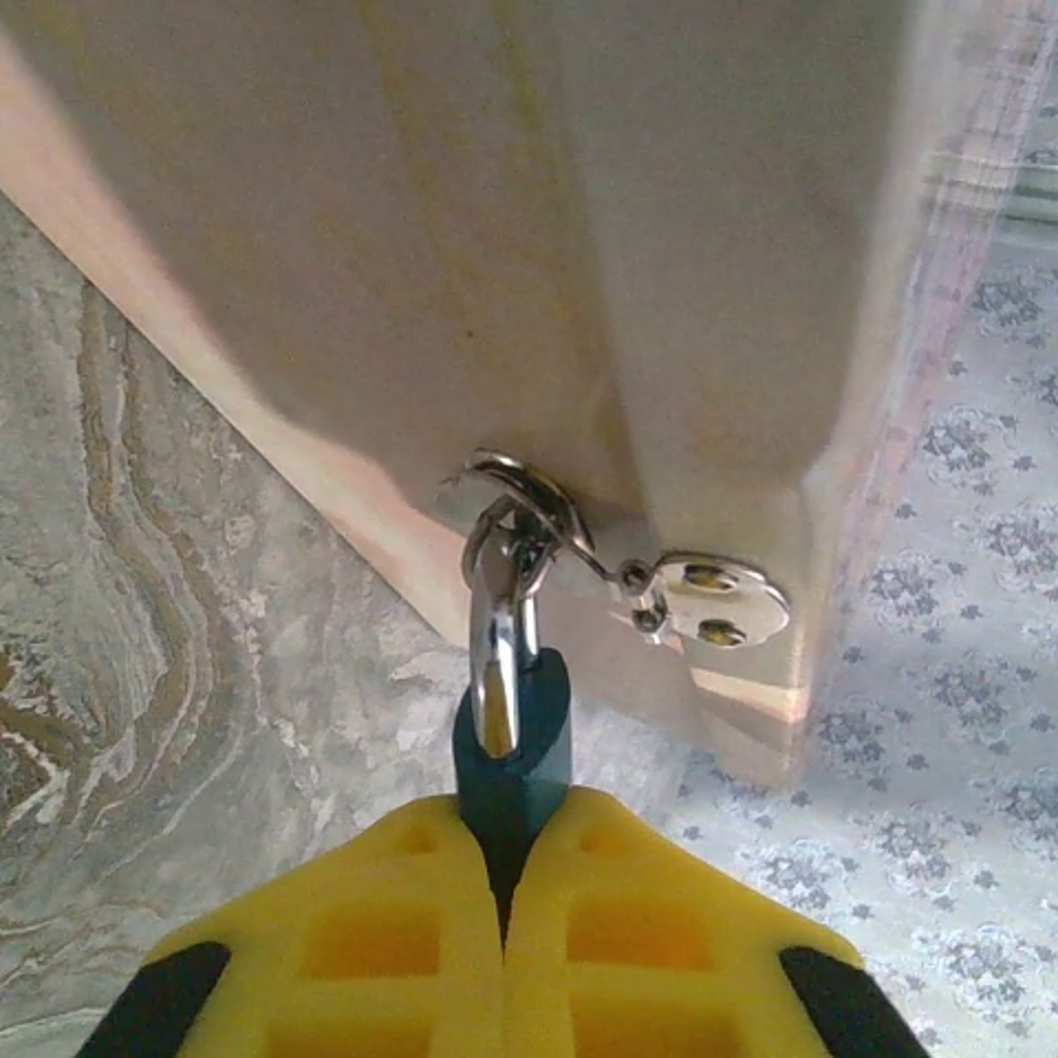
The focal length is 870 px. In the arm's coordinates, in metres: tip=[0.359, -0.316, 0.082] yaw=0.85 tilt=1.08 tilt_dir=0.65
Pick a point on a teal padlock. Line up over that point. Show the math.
Teal padlock: pixel (514, 759)
Going straight down, the gripper lands at: (94, 656)
Offset right in the picture ≈ -0.001 m
Offset up in the picture ≈ 0.018 m, after correcting for the viewing angle (in raw pixels, the point is below the landing spot)
Picture right, in the arm's axes = (cos(yaw), sin(yaw)) = (cos(0.85), sin(0.85)) = (0.660, 0.751)
Picture up, in the arm's axes = (-sin(yaw), cos(yaw)) = (-0.751, 0.660)
Move = offset right * picture right + offset up * picture up = -0.001 * (0.660, 0.751) + 0.018 * (-0.751, 0.660) = (-0.014, 0.011) m
Goal = tip + move = (0.359, -0.316) + (-0.014, 0.011) = (0.345, -0.305) m
Distance to move = sqrt((-0.014)^2 + 0.011^2) = 0.018 m
Already lined up (within 0.02 m)? 0.018 < 0.02, so yes
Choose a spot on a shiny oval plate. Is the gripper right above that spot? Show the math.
Shiny oval plate: pixel (715, 600)
Going straight down, the gripper lands at: (94, 656)
Offset right in the picture ≈ 0.030 m
Offset up in the picture ≈ 0.018 m
Picture right, in the arm's axes = (cos(yaw), sin(yaw)) = (cos(0.85), sin(0.85)) = (0.660, 0.751)
Picture up, in the arm's axes = (-sin(yaw), cos(yaw)) = (-0.751, 0.660)
Move = offset right * picture right + offset up * picture up = 0.030 * (0.660, 0.751) + 0.018 * (-0.751, 0.660) = (0.006, 0.034) m
Goal = tip + move = (0.359, -0.316) + (0.006, 0.034) = (0.365, -0.282) m
Distance to move = sqrt(0.006^2 + 0.034^2) = 0.035 m
Lined up (within 0.02 m)? 0.035 >= 0.02, so no
